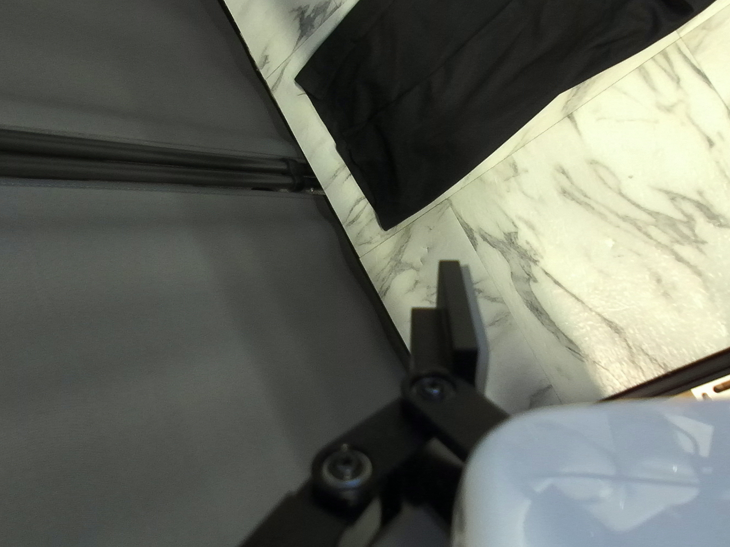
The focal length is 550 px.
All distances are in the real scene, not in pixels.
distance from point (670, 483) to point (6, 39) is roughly 664 mm
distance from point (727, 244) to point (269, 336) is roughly 497 mm
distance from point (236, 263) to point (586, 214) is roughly 405 mm
